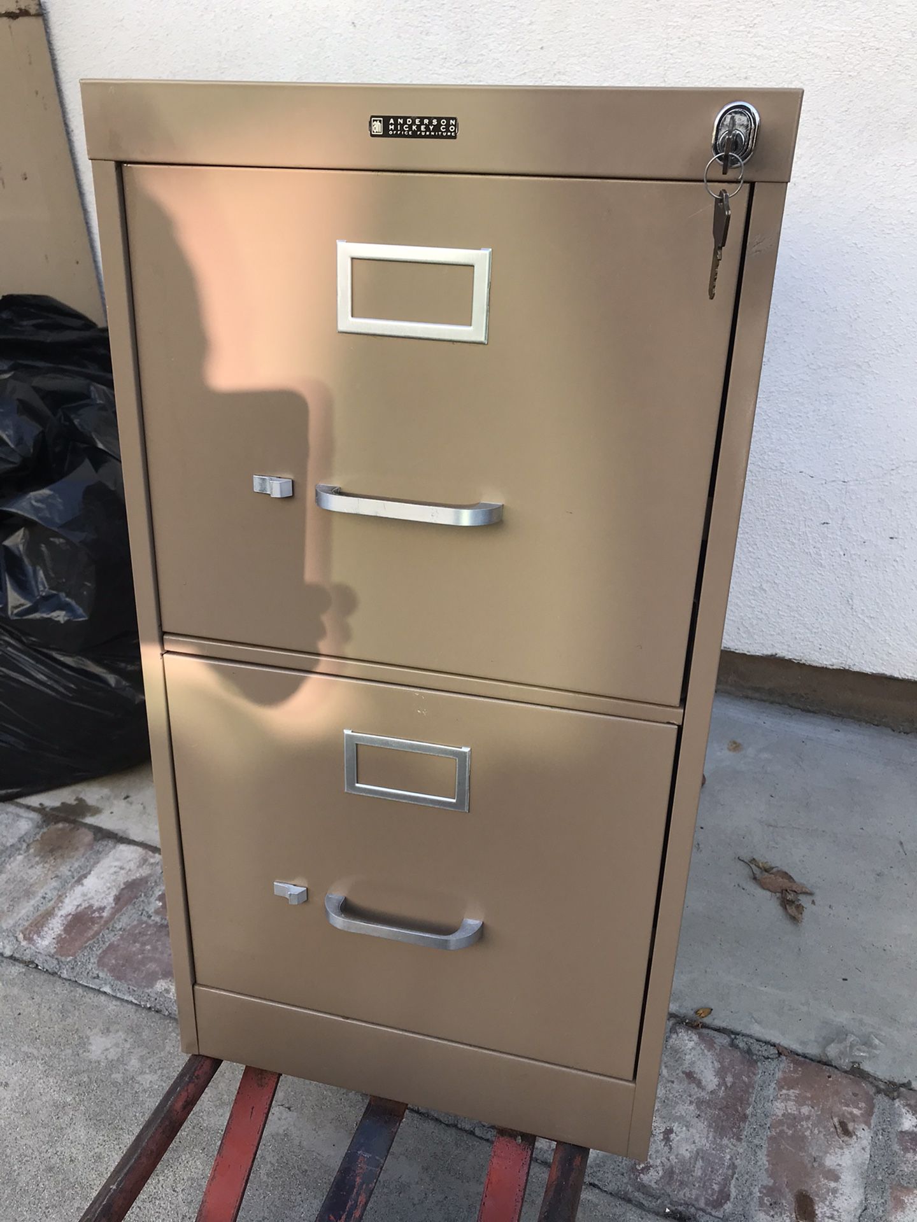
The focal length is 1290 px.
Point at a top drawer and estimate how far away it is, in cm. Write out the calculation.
Pixel: (433, 415)
Endpoints: (139, 333), (707, 494)
Size in the image = sqrt((707 - 139)^2 + (494 - 333)^2) = 590 px
True size ≈ 35.5 cm
Depth = focal length * true size / size in the image = 1290 * 35.5 / 590 = 77.6 cm
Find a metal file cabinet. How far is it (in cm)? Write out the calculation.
Pixel: (435, 557)
Endpoints: (428, 88), (443, 1107)
Size in the image = sqrt((443 - 428)^2 + (1107 - 88)^2) = 1019 px
True size ≈ 63.9 cm
Depth = focal length * true size / size in the image = 1290 * 63.9 / 1019 = 80.9 cm
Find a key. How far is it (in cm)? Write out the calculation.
Pixel: (719, 237)
Endpoints: (712, 300), (724, 189)
Size in the image = sqrt((724 - 712)^2 + (300 - 189)^2) = 112 px
True size ≈ 6.0 cm
Depth = focal length * true size / size in the image = 1290 * 6.0 / 112 = 69.1 cm
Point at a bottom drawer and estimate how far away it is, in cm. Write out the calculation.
Pixel: (423, 856)
Endpoints: (177, 776), (651, 934)
Size in the image = sqrt((651 - 177)^2 + (934 - 776)^2) = 500 px
True size ≈ 34.8 cm
Depth = focal length * true size / size in the image = 1290 * 34.8 / 500 = 89.8 cm
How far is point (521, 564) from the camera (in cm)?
80.0
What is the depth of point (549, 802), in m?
0.857
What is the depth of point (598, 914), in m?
0.884
